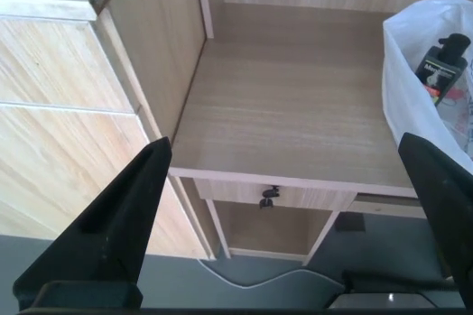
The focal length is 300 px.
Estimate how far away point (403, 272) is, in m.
1.016
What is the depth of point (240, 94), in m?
0.534
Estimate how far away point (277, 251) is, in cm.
93.5
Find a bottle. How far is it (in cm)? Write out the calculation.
Location: (443, 63)
Endpoints: (428, 52), (459, 77)
Size in the image = sqrt((459 - 428)^2 + (77 - 52)^2) = 40 px
Physical size ≈ 5.9 cm
Distance from the camera = focal length * physical size / size in the image = 300 * 5.9 / 40 = 44.2 cm
